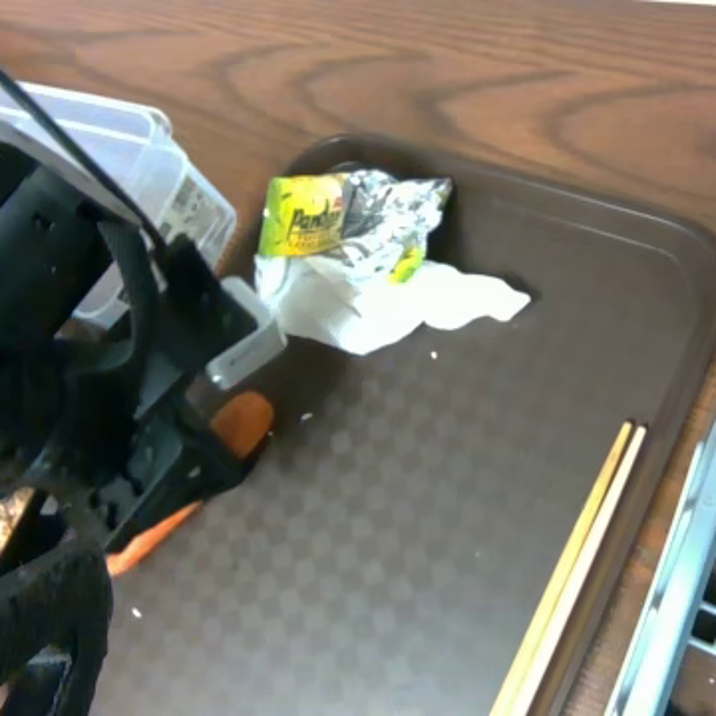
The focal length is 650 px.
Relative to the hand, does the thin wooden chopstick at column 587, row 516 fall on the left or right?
Right for the thin wooden chopstick at column 587, row 516.

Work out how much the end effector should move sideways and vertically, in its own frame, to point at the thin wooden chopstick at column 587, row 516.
You'd move 66 mm to the right and 134 mm down.

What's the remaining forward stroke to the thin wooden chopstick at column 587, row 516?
It's 186 mm.

